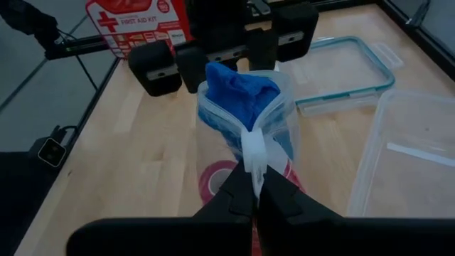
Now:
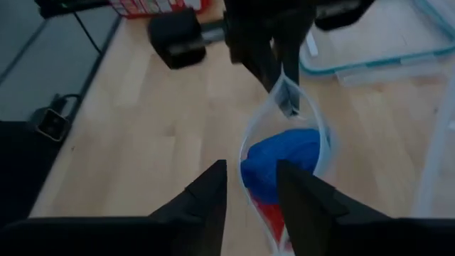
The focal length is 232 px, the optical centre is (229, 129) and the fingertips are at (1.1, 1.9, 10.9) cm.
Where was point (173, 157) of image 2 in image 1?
[160, 179]
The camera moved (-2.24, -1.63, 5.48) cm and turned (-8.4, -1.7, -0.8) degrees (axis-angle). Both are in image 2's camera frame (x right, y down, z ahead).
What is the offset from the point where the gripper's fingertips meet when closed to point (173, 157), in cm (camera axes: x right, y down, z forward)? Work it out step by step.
In image 1: (160, 179)
Lens distortion: small
With the camera's turn undone = (160, 179) rotated by (8.4, 1.7, 0.8) degrees = (168, 143)
Disparity in y = 143 − 157 = -14 px
Pixels from centre = 143 − 129 = 14 px
Depth = (focal length × move down − pixels from centre × move ahead) / disparity = (232 × (-1.63) − 14 × 5.48) / (-14) = (-378.16 − 76.72) / (-14) = -454.88 / (-14) = 32.5 cm
Right of the camera = (x − centre x) × depth / focal length = (173 − 229) × 32.5 / 232 = -7.8 cm
Down from the camera = (y − centre y) × depth / focal length = (157 − 129) × 32.5 / 232 = 3.9 cm
Offset = (right, down, depth) − fingertips = (-7.8, 3.9, 32.5) − (1.1, 1.9, 10.9) = (-8.9, 2.0, 21.6) cm
Is that point where the fingertips would close? no
